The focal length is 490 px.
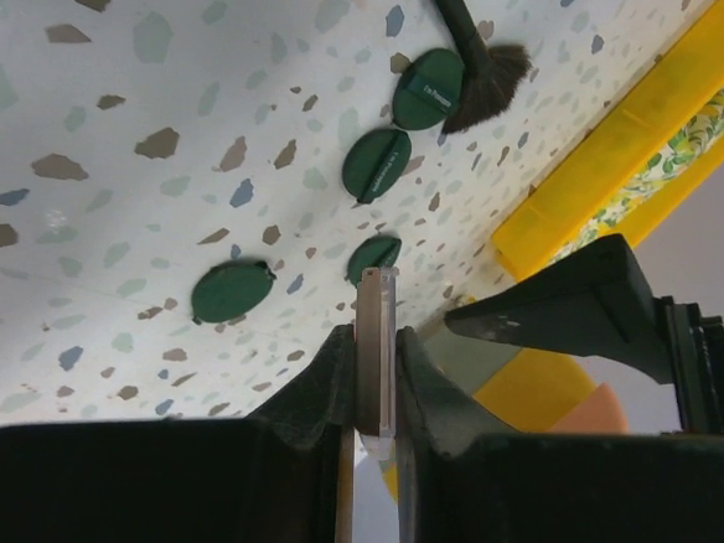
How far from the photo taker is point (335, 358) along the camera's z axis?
0.352 ft

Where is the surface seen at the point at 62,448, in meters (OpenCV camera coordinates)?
(-0.020, 0.012, 0.034)

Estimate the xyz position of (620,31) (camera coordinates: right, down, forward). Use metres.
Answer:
(0.207, -0.192, 0.379)

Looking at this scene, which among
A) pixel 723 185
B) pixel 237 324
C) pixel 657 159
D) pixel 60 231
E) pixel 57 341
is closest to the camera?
pixel 60 231

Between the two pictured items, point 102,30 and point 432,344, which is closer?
point 102,30

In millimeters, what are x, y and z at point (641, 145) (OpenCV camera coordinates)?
(254, -114, 430)

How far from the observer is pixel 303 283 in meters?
0.36

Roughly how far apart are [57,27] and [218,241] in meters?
0.13

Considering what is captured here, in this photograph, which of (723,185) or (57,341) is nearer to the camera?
(57,341)

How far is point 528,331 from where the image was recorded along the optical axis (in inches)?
8.30

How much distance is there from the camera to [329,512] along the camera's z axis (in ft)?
0.22

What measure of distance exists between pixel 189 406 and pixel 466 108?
0.30 m

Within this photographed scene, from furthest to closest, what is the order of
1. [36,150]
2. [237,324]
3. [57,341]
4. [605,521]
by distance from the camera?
[237,324], [57,341], [36,150], [605,521]

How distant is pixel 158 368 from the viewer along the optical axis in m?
0.33

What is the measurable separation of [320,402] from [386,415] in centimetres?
4.2

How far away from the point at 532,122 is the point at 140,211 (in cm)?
30.6

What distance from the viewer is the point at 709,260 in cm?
66.2

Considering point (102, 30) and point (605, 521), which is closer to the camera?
point (605, 521)

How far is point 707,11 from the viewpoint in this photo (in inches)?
17.32

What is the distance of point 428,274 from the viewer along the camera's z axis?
1.559ft

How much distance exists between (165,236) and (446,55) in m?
0.19

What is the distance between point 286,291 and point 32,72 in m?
0.21

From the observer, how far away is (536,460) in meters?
0.03
